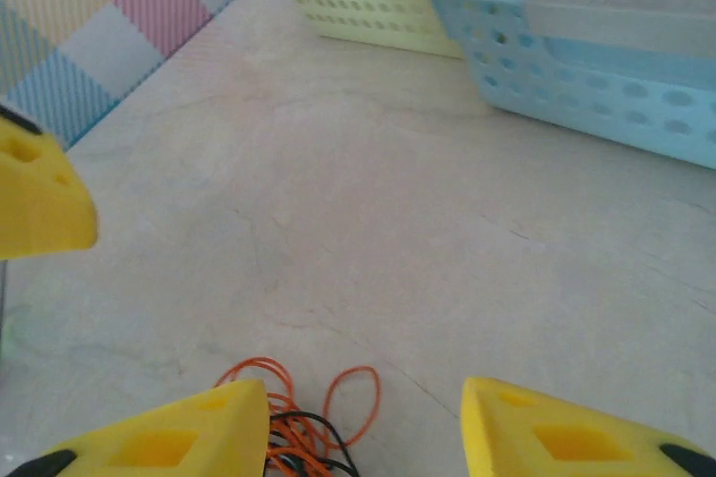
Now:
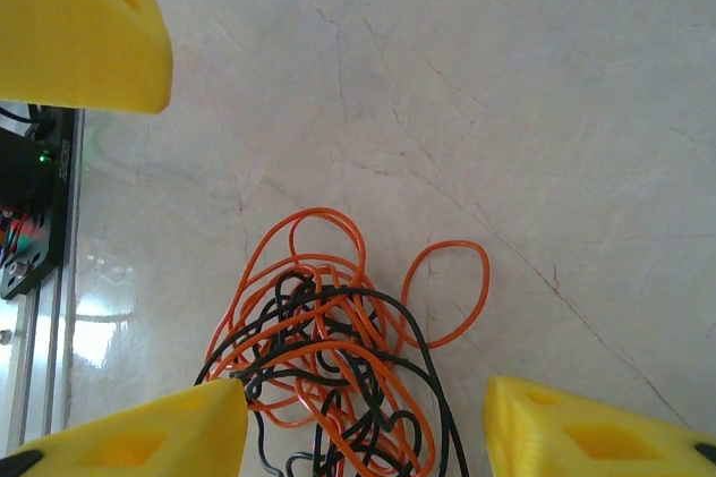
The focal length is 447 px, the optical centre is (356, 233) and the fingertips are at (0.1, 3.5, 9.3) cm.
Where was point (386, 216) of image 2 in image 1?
[304, 358]
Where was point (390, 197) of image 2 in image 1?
[305, 344]
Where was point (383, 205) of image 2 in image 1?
[301, 350]
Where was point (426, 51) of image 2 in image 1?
[318, 237]
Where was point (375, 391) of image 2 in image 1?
out of view
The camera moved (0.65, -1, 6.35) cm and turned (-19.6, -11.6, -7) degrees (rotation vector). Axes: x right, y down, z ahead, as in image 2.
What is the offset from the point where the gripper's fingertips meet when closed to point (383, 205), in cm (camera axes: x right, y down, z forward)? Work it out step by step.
In image 1: (301, 350)
Lens distortion: small, but there's too little parallax to triangulate reliably
Estimated depth ~ 16.8 cm
Right of the camera = (x - centre x) * depth / focal length = (383 - 356) * 16.8 / 447 = 1.0 cm
Down from the camera = (y - centre y) * depth / focal length = (205 - 233) * 16.8 / 447 = -1.1 cm
From the fingertips = (right, down, depth) - fingertips = (1.0, -1.1, 16.8) - (0.1, 3.5, 9.3) = (0.9, -4.6, 7.5) cm
If I closed now, would that point be between the fingertips? no
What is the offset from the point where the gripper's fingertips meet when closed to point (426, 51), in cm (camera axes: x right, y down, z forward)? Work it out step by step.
In image 1: (318, 237)
Lens distortion: small
Corrected for the turn = (318, 237) rotated by (19.6, 11.6, 7) degrees = (420, 79)
Shift in y = 79 - 51 = 28 px
Pixels from centre = 79 - 233 = -154 px
Depth = (focal length * move down - pixels from centre * move ahead) / shift = (447 * (-1) - (-154) * 6.35) / 28 = (-447 - (-977.9)) / 28 = 530.9 / 28 = 19.0 cm
Right of the camera = (x - centre x) * depth / focal length = (426 - 356) * 19.0 / 447 = 3.0 cm
Down from the camera = (y - centre y) * depth / focal length = (51 - 233) * 19.0 / 447 = -7.7 cm
From the fingertips = (right, down, depth) - fingertips = (3.0, -7.7, 19.0) - (0.1, 3.5, 9.3) = (2.9, -11.2, 9.7) cm
If I closed now, would that point be between the fingertips? no
